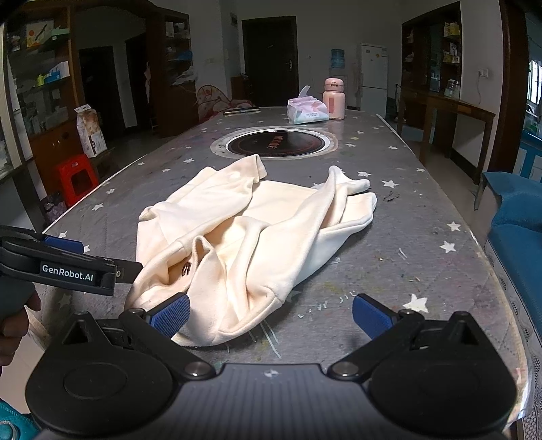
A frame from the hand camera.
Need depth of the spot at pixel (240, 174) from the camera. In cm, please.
38.6 cm.
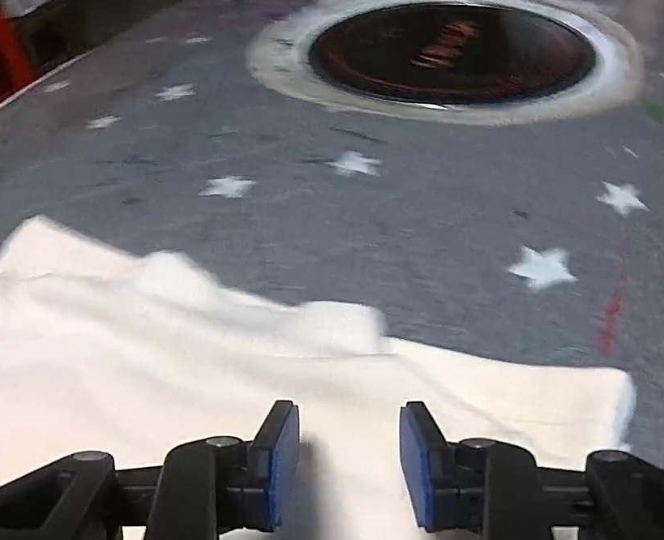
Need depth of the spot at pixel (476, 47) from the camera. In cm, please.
45.4 cm.
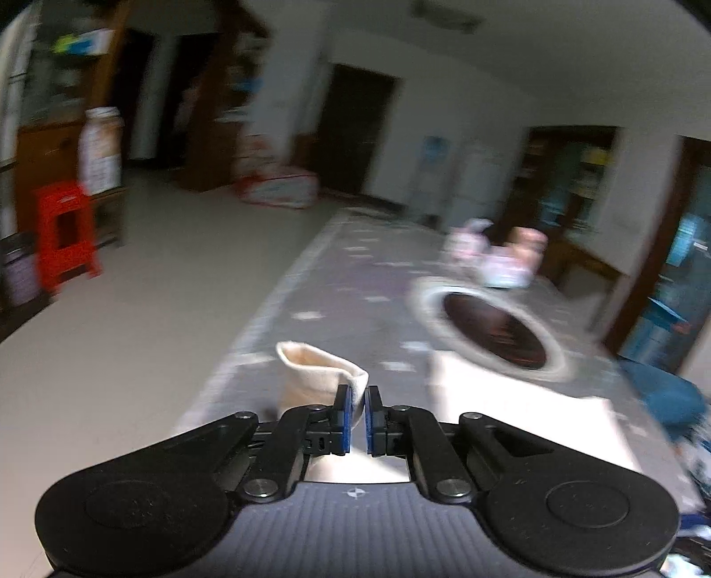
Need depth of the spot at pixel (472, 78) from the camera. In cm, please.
366.7 cm.
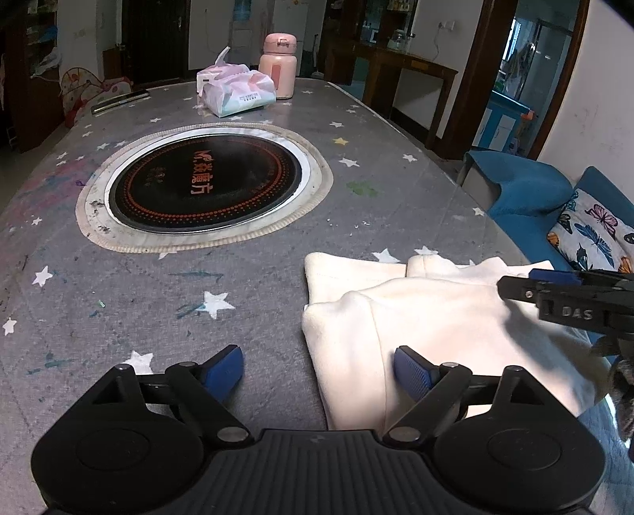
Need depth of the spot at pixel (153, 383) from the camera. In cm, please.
8.5 cm.
